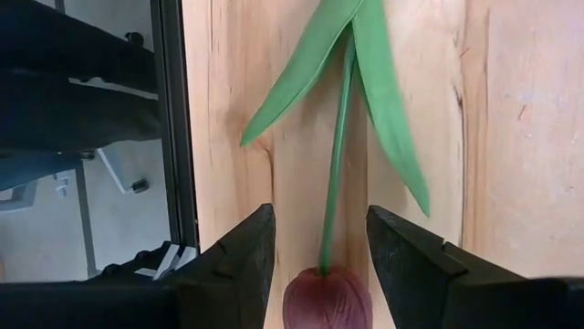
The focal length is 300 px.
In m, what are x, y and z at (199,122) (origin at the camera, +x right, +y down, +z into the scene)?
(-0.053, -0.022, 0.158)

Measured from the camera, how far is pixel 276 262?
0.147 meters

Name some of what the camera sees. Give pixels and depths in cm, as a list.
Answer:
- dark red bloom [326,294]: 11.6 cm

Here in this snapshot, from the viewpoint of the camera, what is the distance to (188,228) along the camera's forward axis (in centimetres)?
16.9

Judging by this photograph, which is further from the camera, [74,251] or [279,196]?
[74,251]

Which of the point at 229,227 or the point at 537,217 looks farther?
the point at 229,227

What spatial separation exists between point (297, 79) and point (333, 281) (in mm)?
81

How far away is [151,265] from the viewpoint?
1.178ft

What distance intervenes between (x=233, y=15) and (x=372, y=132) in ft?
0.291

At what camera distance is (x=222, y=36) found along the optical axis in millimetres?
146

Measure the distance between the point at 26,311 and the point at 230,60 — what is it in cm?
13.1

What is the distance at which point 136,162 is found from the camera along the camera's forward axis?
1302 millimetres

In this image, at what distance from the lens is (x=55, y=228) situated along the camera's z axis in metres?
1.547

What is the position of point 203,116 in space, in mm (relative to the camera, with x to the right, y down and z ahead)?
(-50, -26, 156)

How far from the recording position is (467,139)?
0.109 m

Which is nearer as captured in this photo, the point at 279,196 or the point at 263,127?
the point at 263,127

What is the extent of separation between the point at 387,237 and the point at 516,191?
0.187ft

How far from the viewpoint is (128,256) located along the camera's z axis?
1.417m
